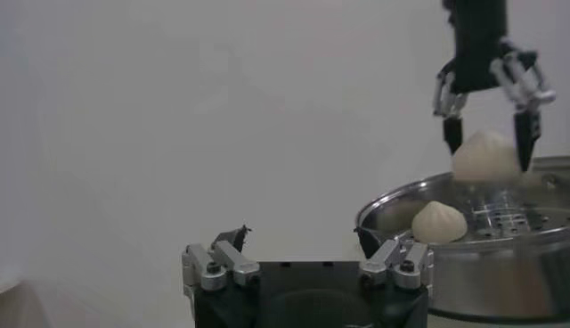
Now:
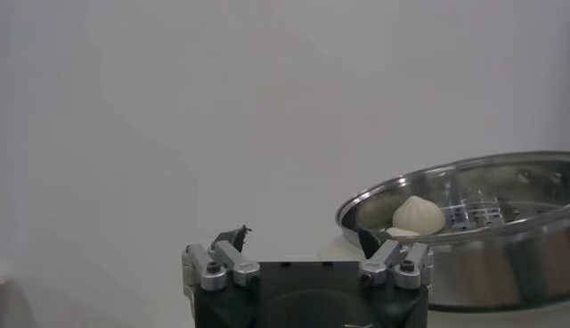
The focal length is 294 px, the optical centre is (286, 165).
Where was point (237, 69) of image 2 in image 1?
[254, 71]
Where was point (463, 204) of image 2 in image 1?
[486, 210]
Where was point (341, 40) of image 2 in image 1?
[359, 42]
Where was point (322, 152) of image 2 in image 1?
[338, 155]
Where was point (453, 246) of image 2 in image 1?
[480, 254]
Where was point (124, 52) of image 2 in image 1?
[143, 54]
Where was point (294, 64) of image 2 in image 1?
[311, 66]
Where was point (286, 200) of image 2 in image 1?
[301, 202]
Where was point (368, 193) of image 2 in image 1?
[387, 197]
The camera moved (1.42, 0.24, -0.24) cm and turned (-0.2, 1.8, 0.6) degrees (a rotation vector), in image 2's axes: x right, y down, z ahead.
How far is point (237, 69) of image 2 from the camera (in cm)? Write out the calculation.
In image 1: (254, 71)
Lens distortion: small
Corrected for the turn = (254, 71) rotated by (0.2, -1.8, -0.6) degrees = (244, 70)
Shift in x = 244 - 237 = 7 px, too small to triangulate
Depth by eye ~ 61.7 cm
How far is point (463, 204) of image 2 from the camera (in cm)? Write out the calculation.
In image 1: (486, 210)
Lens distortion: small
Corrected for the turn = (486, 210) rotated by (0.2, -1.8, -0.6) degrees = (473, 206)
Shift in x = 473 - 463 = 10 px
Pixels from centre = 473 - 286 = 187 px
Depth = (focal length * move right - pixels from centre * move ahead) / shift = (294 * 1.42 - 187 * (-0.24)) / 10 = (417.48 - (-44.88)) / 10 = 462.36 / 10 = 46.2 cm
